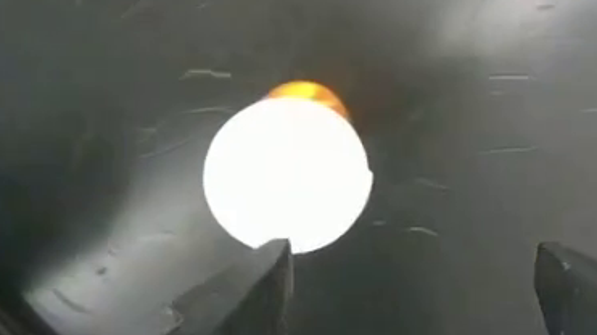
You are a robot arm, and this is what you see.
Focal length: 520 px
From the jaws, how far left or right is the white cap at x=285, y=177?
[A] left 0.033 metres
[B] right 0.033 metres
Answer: A
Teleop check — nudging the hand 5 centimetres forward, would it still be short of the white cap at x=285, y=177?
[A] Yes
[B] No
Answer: B
